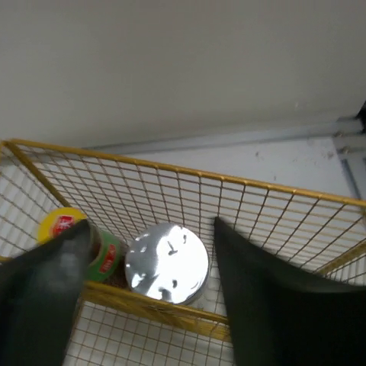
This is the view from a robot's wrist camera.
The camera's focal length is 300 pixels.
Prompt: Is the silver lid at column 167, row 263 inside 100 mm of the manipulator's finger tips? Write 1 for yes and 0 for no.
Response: 1

